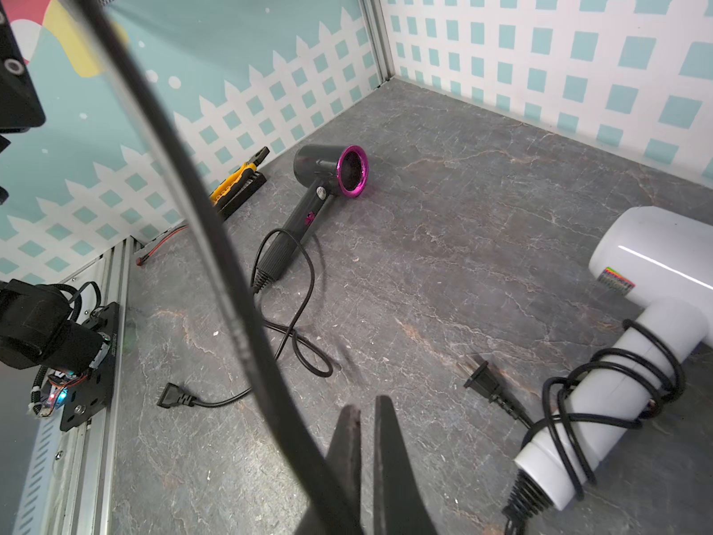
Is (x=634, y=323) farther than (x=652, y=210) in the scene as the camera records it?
No

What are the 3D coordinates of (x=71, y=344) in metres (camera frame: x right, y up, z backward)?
(-0.409, -0.103, -0.436)

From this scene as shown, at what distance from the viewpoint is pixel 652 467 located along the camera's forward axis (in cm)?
21.1

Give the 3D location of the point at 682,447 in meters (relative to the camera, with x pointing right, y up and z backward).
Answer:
(0.229, -0.118, -0.211)

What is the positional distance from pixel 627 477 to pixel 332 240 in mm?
378

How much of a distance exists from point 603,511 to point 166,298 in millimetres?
592

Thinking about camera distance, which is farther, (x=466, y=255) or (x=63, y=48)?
(x=63, y=48)

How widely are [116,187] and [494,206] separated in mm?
730

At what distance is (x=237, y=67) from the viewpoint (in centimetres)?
61.4

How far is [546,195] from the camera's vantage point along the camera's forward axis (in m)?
0.37

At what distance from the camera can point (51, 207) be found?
59.7 cm

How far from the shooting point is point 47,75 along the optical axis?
19.57 inches

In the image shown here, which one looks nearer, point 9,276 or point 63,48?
point 63,48

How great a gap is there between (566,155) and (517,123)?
0.10 m

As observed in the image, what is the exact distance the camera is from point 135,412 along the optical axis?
1.311 feet

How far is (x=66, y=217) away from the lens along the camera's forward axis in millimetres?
617

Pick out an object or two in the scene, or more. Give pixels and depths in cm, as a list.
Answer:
- white hair dryer [679, 278]: 21.6 cm
- dark grey dryer [323, 171]: 46.2 cm

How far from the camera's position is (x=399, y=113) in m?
0.60
